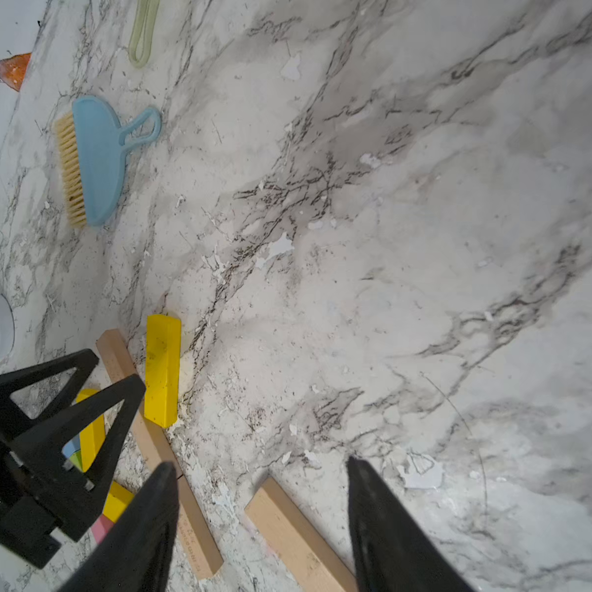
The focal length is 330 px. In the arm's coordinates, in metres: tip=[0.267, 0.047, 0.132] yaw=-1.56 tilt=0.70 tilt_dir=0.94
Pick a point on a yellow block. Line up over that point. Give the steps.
Yellow block: at (164, 327)
Where the gripper would land: (373, 370)
Error right in the image ~ -0.170 m
Error up in the image ~ 0.010 m
Image right, in the arm's axes = (cos(yaw), sin(yaw)) = (cos(-1.56), sin(-1.56)) = (0.011, -1.000)
Image up, in the arm's axes = (-sin(yaw), cos(yaw)) = (1.000, 0.011)
Move = error right * image right + error up * image up = -0.170 * (0.011, -1.000) + 0.010 * (1.000, 0.011) = (0.008, 0.170) m
Target = tip + move = (0.267, 0.047) + (0.008, 0.170) = (0.275, 0.217) m
Length of the move = sqrt(0.008**2 + 0.170**2) = 0.170 m
Lined up before the move (within 0.02 m)? 0.170 >= 0.02, so no
